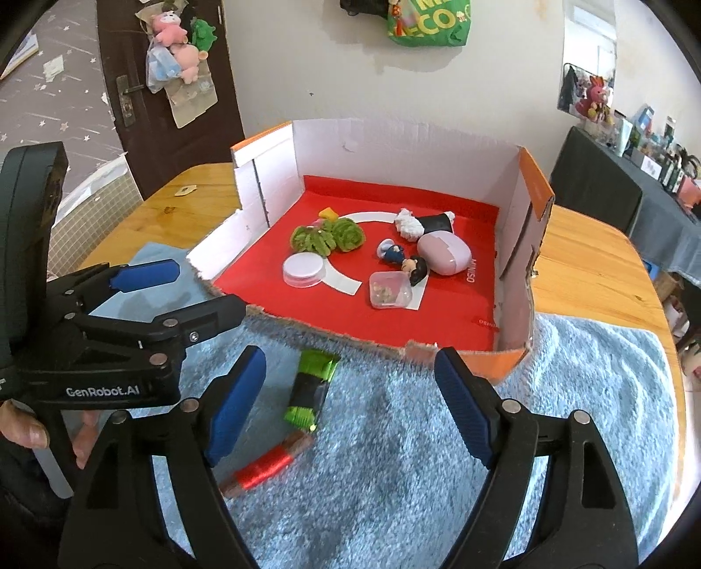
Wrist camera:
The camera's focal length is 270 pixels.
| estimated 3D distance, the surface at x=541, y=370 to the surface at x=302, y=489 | 19 centimetres. |
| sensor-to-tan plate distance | No tan plate in view. |
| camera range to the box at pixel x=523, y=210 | 19 centimetres. |
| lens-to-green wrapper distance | 17 centimetres. |
